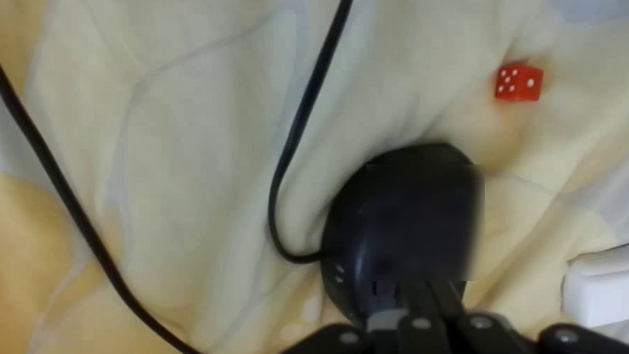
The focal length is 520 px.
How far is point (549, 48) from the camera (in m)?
0.24
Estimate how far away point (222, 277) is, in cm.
24.2
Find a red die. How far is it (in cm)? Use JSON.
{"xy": [519, 83], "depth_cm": 24.1}
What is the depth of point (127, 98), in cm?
20.0
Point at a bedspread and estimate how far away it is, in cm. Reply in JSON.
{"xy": [207, 146], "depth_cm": 21.5}
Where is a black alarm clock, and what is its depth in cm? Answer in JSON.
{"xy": [385, 216], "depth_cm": 22.1}
